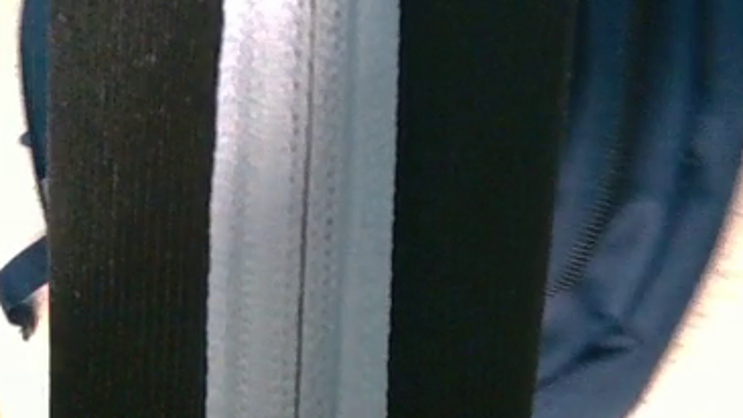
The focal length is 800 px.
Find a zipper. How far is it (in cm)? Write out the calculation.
Position in the image: (299, 242)
Edge pixels: (214, 173), (392, 179)
Apparent size = √((392 - 214)² + (179 - 173)²) = 178 px
Real size ≈ 1.4 cm
Depth = focal length · real size / apparent size = 800 · 1.4 / 178 = 6.3 cm
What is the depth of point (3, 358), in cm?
50.9
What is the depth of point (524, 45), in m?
0.063
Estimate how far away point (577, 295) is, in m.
0.251
